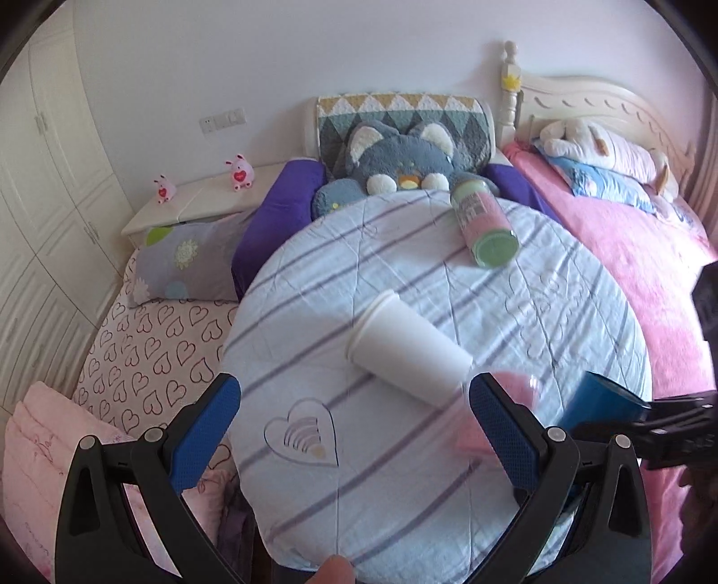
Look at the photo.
Question: In a y-up frame laid over the photo, is the y component of the offset vector from the white paper cup toward the grey plush toy positive or negative?
Answer: positive

Question: Suppose scene points in front of the lens get negative z values. Which object's z is the maximum of the two, the grey plush toy or the white paper cup?
Answer: the white paper cup

Question: If the gripper always grabs whichever remaining object is closest to the camera, would it grab the white paper cup later than the grey plush toy?
Answer: no

